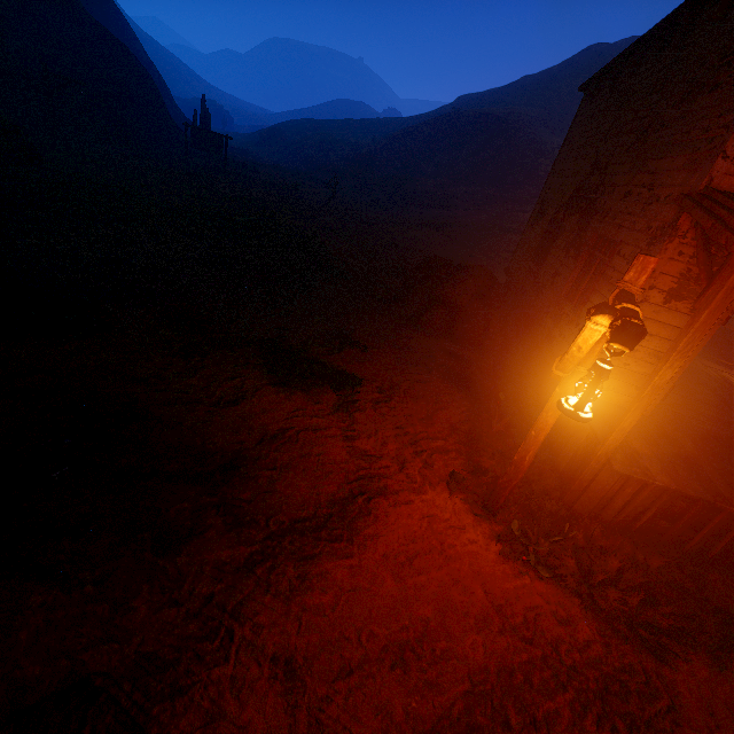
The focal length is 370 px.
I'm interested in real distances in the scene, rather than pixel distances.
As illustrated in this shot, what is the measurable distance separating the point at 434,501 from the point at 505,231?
2163 cm

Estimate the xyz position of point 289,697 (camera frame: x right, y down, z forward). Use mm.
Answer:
(-574, 2455, 2723)

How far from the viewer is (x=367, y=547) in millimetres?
3943

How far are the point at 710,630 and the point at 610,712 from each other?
1.96 meters

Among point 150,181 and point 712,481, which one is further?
point 150,181

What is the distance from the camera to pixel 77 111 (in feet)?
67.5

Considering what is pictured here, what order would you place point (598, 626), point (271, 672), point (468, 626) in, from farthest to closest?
point (598, 626), point (468, 626), point (271, 672)

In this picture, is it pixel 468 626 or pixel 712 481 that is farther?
pixel 712 481

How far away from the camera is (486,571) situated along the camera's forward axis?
4.05 metres

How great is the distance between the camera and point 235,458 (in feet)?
14.8

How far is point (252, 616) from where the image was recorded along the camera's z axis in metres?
3.12

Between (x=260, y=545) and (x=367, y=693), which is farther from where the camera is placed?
(x=260, y=545)

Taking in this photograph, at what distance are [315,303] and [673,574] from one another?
8258 millimetres

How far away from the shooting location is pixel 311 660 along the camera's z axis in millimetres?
2965

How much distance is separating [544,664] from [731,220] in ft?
16.3

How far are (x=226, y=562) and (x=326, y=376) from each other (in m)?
3.60

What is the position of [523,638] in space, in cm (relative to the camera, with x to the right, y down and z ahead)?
(151, 261, 353)

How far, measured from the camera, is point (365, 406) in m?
6.10

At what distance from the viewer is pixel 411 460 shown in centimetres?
527

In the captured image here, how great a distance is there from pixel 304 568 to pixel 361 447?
1927 millimetres

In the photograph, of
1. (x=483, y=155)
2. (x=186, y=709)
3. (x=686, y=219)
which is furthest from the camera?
(x=483, y=155)

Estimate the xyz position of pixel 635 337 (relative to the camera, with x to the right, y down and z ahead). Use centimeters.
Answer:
(157, -17, 214)

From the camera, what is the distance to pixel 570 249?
8.61 metres
